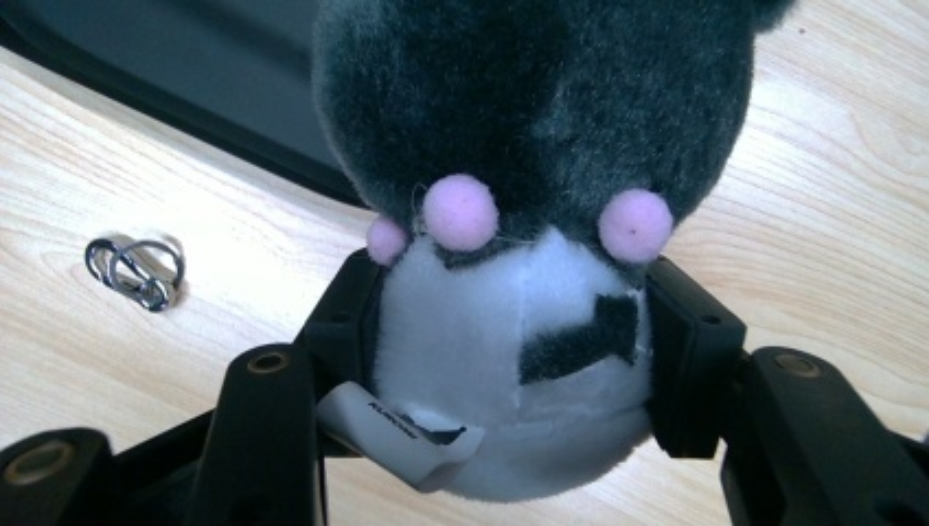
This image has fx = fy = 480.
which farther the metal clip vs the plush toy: The metal clip
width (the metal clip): 3 cm
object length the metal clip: 4 cm
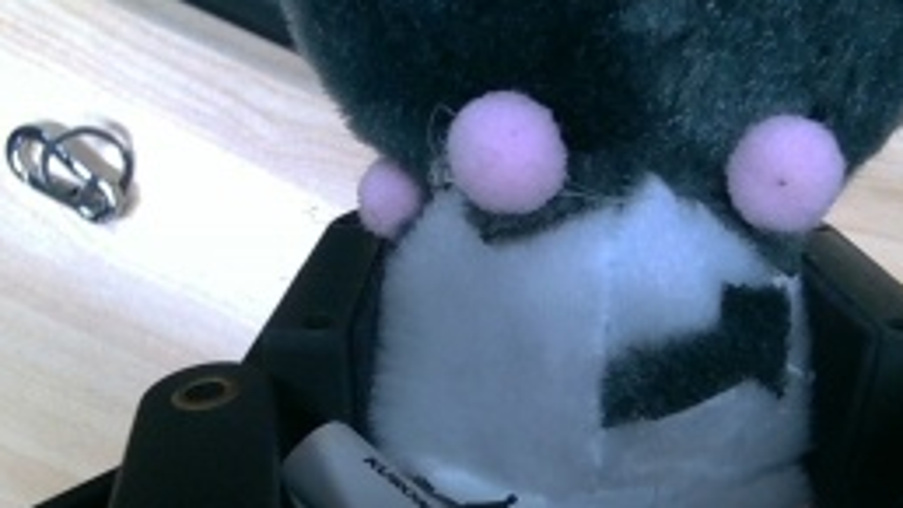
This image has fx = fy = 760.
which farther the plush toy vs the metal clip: The metal clip
